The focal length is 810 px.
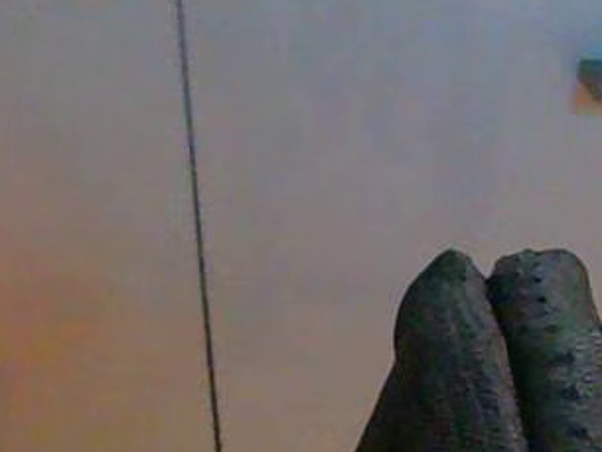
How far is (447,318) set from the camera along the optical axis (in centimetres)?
7.6

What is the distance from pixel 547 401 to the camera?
6.5 centimetres

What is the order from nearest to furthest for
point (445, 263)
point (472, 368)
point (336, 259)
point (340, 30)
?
point (472, 368), point (445, 263), point (340, 30), point (336, 259)

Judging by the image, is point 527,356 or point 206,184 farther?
point 206,184

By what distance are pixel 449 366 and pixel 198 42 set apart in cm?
31.1

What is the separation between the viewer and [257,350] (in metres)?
0.485

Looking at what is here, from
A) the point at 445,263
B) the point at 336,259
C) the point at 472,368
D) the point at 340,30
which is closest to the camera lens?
the point at 472,368

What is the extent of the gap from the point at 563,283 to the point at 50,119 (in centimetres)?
33.2

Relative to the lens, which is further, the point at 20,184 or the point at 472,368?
the point at 20,184

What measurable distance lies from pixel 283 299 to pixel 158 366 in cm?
8.8

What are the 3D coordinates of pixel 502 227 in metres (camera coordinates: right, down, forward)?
(0.111, 0.001, 0.432)

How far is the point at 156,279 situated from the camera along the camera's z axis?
0.446m

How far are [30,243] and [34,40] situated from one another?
0.371 feet

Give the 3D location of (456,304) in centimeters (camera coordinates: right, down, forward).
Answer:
(1.6, 0.8, 7.9)

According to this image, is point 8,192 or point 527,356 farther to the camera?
point 8,192

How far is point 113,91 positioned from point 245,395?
0.220 meters

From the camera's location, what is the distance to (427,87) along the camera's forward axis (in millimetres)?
378

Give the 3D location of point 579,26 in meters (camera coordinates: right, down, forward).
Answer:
(0.130, -0.094, 0.361)

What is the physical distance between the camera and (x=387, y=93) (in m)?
0.380

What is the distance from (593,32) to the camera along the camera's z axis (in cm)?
36.3

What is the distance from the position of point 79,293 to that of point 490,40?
252 millimetres

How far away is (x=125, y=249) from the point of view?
43.2 cm

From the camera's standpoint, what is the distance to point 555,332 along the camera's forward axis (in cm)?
7.4
